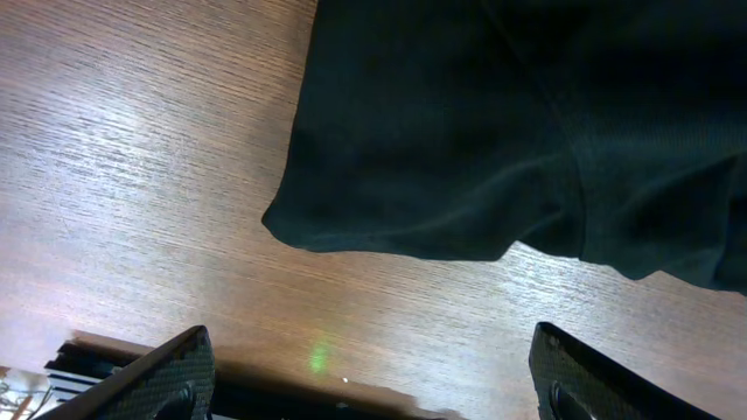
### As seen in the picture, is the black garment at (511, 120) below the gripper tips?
No.

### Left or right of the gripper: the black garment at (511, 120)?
Right.

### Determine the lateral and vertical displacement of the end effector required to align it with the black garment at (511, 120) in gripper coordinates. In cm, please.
4.4 centimeters right; 4.5 centimeters up.

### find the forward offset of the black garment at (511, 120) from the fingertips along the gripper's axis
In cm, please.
4.8 centimeters.

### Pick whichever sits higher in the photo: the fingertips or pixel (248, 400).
The fingertips.

